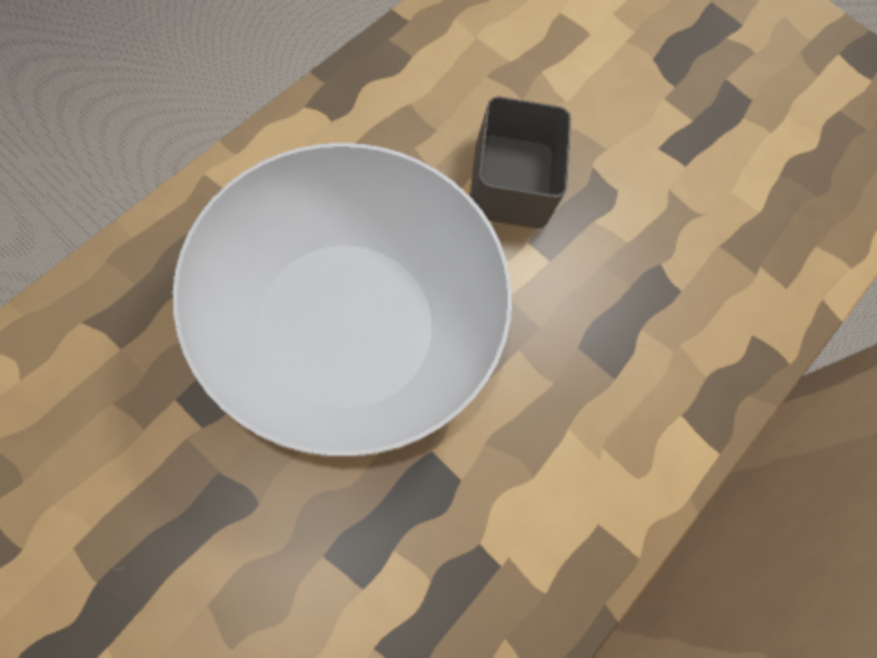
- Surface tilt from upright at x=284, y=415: 43 deg
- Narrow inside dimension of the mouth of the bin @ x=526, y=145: 7.4 centimetres
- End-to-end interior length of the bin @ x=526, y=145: 9.2 centimetres
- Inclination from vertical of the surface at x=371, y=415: 50 deg
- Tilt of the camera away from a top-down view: 21 deg
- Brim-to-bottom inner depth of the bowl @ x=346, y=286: 8.1 centimetres
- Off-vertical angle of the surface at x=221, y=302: 41 deg
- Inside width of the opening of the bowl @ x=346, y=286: 24.7 centimetres
